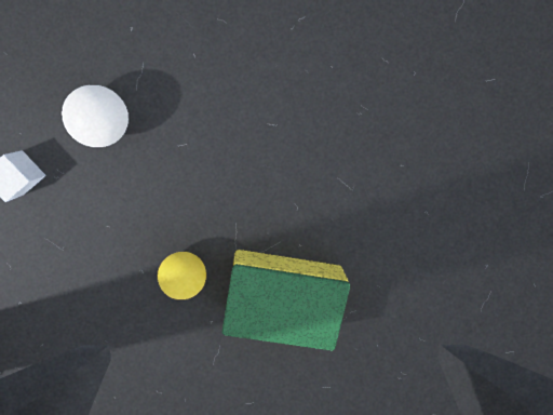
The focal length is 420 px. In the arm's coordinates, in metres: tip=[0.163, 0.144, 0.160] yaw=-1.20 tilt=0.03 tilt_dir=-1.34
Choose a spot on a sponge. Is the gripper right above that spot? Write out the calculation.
Sponge: at (285, 300)
Going straight down, the gripper lands at: (266, 186)
Gap right in the image ≈ 0.014 m
Gap up in the image ≈ -0.087 m
Image right, in the arm's axes = (cos(yaw), sin(yaw)) = (cos(-1.20), sin(-1.20)) = (0.362, -0.932)
Image up, in the arm's axes = (-sin(yaw), cos(yaw)) = (0.932, 0.362)
Move = gap right · image right + gap up · image up = 0.014 · (0.362, -0.932) + (-0.087) · (0.932, 0.362) = (-0.076, -0.045) m
Goal = tip + move = (0.163, 0.144) + (-0.076, -0.045) = (0.087, 0.099) m
Length of the move = √((-0.076)² + (-0.045)²) = 0.088 m
Lined up (within 0.02 m)? 0.088 ≥ 0.02, so no
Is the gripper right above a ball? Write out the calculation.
Ball: at (181, 276)
Going straight down, the gripper lands at: (266, 186)
Gap right in the image ≈ -0.068 m
Gap up in the image ≈ -0.065 m
Image right, in the arm's axes = (cos(yaw), sin(yaw)) = (cos(-1.20), sin(-1.20)) = (0.362, -0.932)
Image up, in the arm's axes = (-sin(yaw), cos(yaw)) = (0.932, 0.362)
Move = gap right · image right + gap up · image up = -0.068 · (0.362, -0.932) + (-0.065) · (0.932, 0.362) = (-0.085, 0.040) m
Goal = tip + move = (0.163, 0.144) + (-0.085, 0.040) = (0.078, 0.184) m
Length of the move = √((-0.085)² + 0.040²) = 0.094 m
Lined up (within 0.02 m)? 0.094 ≥ 0.02, so no
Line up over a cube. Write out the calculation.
Cube: at (17, 175)
Going straight down, the gripper lands at: (266, 186)
Gap right in the image ≈ -0.192 m
Gap up in the image ≈ 0.014 m
Image right, in the arm's axes = (cos(yaw), sin(yaw)) = (cos(-1.20), sin(-1.20)) = (0.362, -0.932)
Image up, in the arm's axes = (-sin(yaw), cos(yaw)) = (0.932, 0.362)
Move = gap right · image right + gap up · image up = -0.192 · (0.362, -0.932) + 0.014 · (0.932, 0.362) = (-0.056, 0.184) m
Goal = tip + move = (0.163, 0.144) + (-0.056, 0.184) = (0.107, 0.328) m
Length of the move = √((-0.056)² + 0.184²) = 0.192 m
Lined up already (within 0.02 m)? 0.192 ≥ 0.02, so no
